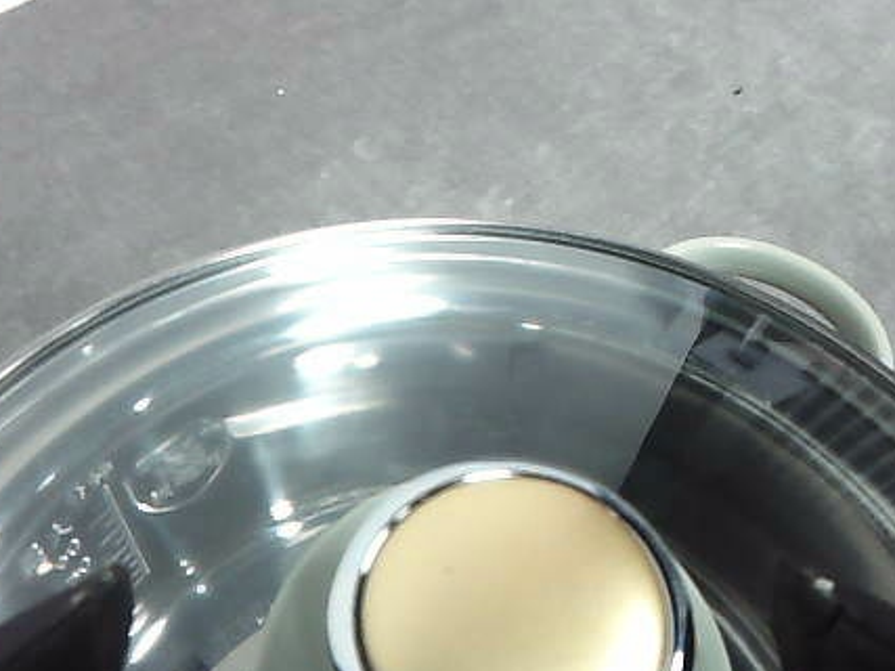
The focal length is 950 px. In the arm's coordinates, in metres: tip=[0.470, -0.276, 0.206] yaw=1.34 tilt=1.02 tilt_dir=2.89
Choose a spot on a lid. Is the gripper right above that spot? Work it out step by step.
Lid: pixel (193, 428)
Spot straight below the gripper: (452, 591)
Offset right in the image: about -0.057 m
Offset up in the image: about 0.066 m
Image right, in the arm's axes = (cos(yaw), sin(yaw)) = (cos(1.34), sin(1.34)) = (0.229, 0.973)
Image up, in the arm's axes = (-sin(yaw), cos(yaw)) = (-0.973, 0.229)
Move = offset right * image right + offset up * image up = -0.057 * (0.229, 0.973) + 0.066 * (-0.973, 0.229) = (-0.077, -0.040) m
Target = tip + move = (0.470, -0.276) + (-0.077, -0.040) = (0.393, -0.316) m
Distance to move = sqrt((-0.077)^2 + (-0.040)^2) = 0.087 m
Lined up (within 0.02 m)? 0.087 >= 0.02, so no
